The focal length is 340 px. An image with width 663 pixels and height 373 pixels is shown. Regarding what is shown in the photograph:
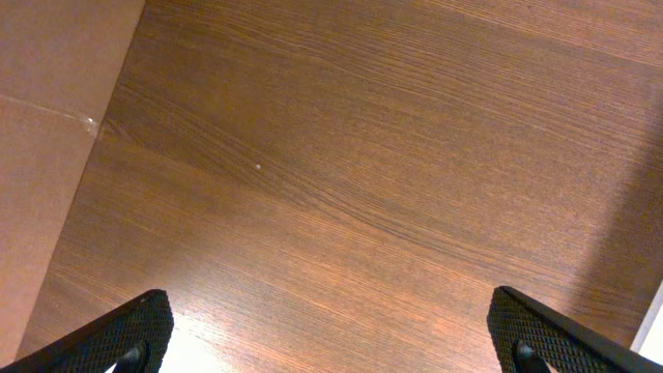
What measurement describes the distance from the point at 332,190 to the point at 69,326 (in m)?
0.390

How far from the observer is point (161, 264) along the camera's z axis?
16.69 inches

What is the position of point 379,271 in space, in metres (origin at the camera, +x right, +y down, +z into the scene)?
(0.054, 0.097, 0.385)

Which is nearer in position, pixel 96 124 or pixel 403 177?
pixel 403 177

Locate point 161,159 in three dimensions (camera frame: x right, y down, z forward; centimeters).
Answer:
(-22.2, -3.7, 43.3)

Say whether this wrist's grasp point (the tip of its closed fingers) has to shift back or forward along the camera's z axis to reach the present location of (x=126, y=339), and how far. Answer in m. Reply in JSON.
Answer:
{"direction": "back", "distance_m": 0.020}

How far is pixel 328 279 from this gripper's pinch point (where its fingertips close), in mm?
306

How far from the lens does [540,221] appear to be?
14.30 inches

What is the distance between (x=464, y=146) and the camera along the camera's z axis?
38.0 cm

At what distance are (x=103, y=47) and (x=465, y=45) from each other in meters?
0.443

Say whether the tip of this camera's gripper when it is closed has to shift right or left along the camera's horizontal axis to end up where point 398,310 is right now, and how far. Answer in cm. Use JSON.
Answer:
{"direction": "right", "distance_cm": 7.5}

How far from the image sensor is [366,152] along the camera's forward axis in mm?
396

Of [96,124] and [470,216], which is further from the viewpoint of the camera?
[96,124]

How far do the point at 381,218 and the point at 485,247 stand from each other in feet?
0.386

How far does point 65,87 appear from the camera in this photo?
390 mm

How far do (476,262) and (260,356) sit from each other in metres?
0.273

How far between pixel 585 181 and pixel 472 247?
0.139 meters

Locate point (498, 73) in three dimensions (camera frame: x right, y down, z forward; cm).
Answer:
(18.8, -13.0, 37.9)

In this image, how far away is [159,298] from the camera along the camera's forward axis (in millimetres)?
90

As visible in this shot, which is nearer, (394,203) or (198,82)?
(394,203)

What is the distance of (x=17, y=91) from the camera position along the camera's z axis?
1.128 feet

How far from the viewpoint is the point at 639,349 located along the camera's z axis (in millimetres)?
335

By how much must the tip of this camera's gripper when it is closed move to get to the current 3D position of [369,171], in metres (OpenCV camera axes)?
(0.044, -0.052, 0.298)

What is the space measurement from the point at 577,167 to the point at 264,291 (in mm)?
379

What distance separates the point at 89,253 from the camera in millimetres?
440
